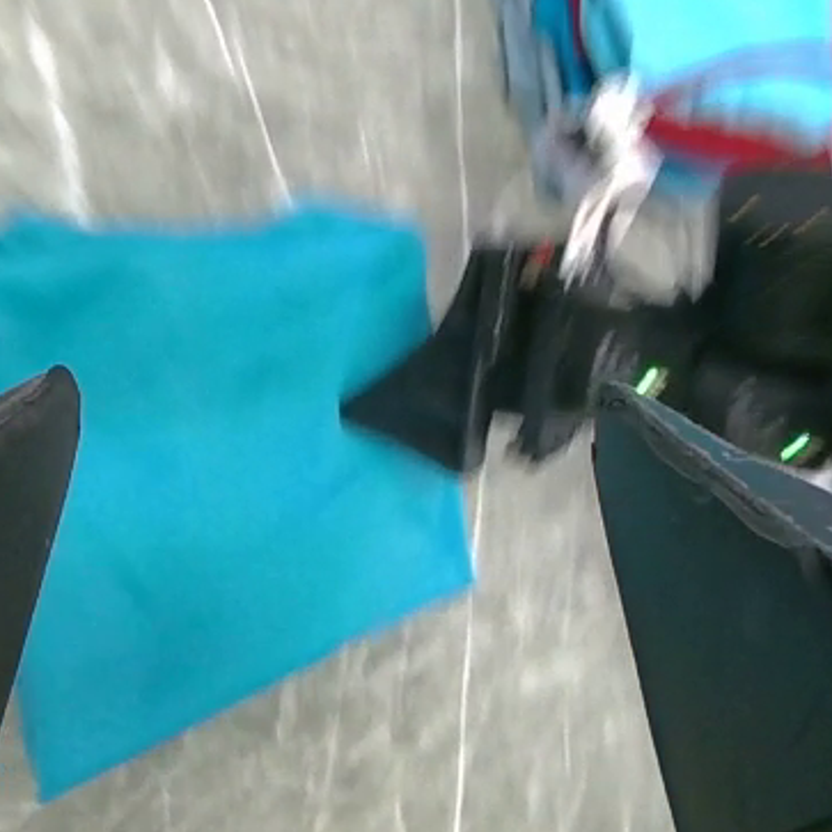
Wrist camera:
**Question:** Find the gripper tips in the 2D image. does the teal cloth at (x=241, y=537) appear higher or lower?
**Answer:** Lower.

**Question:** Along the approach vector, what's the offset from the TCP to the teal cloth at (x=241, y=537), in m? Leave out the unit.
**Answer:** 0.084

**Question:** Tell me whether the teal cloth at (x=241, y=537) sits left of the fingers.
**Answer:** Yes.

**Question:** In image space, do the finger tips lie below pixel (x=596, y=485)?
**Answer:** No.

